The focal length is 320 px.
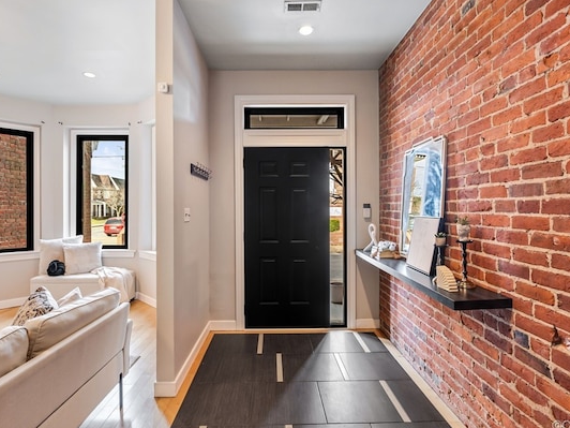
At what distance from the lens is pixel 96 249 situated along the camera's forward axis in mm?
4556

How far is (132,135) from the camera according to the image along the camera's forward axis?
475 cm

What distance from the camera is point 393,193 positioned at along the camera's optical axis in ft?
10.6

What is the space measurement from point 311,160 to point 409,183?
1176 mm

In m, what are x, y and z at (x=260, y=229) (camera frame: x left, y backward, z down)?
(0.27, -3.64, 0.17)

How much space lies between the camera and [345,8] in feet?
8.23

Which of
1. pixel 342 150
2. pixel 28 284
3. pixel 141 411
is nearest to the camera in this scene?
pixel 141 411

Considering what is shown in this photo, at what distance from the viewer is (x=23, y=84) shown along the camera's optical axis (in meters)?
3.98

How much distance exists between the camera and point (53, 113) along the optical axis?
474 centimetres

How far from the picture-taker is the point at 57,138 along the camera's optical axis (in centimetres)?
476

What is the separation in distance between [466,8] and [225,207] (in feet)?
8.83

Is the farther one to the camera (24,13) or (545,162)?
(24,13)

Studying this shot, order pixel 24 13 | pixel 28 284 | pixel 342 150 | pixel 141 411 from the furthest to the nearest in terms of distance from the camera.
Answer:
1. pixel 28 284
2. pixel 342 150
3. pixel 24 13
4. pixel 141 411

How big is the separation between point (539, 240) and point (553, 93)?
0.63 meters

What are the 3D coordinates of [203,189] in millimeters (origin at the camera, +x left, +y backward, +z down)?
(835, -3255, -252)

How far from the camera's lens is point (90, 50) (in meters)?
3.16

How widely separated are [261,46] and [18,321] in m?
2.84

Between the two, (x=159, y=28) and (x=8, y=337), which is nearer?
(x=8, y=337)

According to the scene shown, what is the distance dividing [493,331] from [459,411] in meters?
0.69

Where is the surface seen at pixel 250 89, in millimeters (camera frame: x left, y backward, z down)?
(394, -3605, -1401)

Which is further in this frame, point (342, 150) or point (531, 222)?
point (342, 150)

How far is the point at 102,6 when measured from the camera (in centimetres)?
246

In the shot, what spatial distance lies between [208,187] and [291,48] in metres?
1.64
